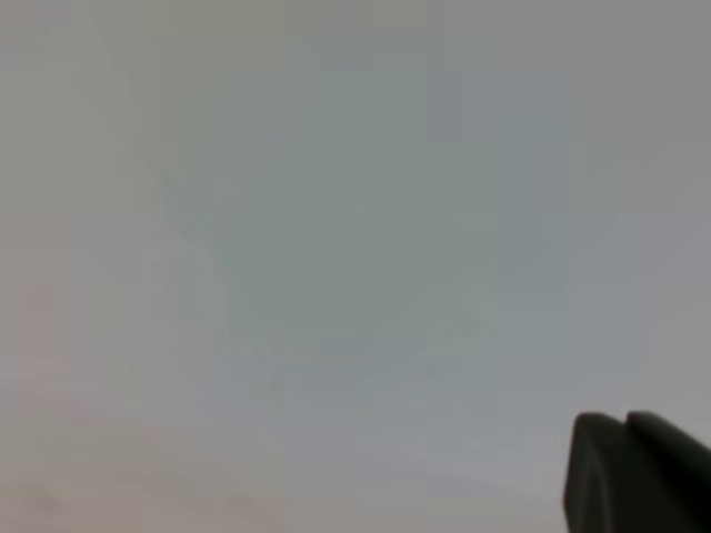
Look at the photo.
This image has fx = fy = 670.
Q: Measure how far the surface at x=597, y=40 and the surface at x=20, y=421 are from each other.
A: 598 mm
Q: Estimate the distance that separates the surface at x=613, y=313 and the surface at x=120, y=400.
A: 475 mm
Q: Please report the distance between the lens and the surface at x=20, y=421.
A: 650 mm
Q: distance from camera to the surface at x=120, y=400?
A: 683 mm
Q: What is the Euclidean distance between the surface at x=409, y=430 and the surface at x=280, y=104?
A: 339 mm
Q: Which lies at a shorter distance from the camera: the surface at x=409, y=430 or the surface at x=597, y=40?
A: The surface at x=597, y=40
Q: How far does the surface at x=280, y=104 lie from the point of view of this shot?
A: 530 mm
